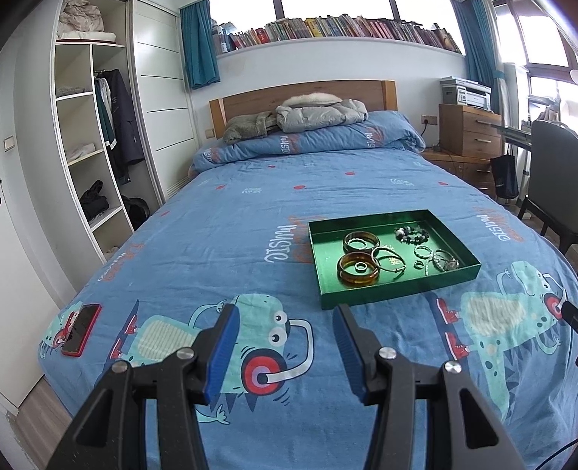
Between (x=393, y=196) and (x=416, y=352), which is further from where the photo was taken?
(x=393, y=196)

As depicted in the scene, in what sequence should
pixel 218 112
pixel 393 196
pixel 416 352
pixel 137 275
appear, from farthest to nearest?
pixel 218 112, pixel 393 196, pixel 137 275, pixel 416 352

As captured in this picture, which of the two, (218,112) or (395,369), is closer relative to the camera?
(395,369)

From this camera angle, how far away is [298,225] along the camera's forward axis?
0.574m

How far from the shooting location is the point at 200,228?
2.140 ft

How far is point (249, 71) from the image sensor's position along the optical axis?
161.7 centimetres

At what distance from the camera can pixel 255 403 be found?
0.743ft

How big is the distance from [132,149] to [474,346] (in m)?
1.728

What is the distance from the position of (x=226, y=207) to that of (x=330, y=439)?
0.716 m

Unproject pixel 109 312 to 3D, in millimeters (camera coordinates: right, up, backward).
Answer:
(-409, -171, -390)

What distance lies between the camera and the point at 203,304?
15.04 inches

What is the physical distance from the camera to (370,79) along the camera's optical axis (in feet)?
5.027

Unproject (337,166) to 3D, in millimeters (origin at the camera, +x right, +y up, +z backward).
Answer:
(231, 327, -1053)

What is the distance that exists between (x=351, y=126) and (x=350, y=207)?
3.271ft

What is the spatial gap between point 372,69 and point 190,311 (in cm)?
211.2

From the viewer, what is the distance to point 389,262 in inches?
15.79

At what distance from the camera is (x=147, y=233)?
0.714 m

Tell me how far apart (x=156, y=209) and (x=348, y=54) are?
1.980 m

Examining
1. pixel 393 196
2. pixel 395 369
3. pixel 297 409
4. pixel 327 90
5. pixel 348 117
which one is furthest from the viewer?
pixel 327 90

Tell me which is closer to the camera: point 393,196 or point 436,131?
point 393,196

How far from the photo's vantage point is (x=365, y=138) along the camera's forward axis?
1344mm

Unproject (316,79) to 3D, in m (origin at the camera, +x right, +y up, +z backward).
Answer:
(0.233, 1.303, -1.616)

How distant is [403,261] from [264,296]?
0.260m
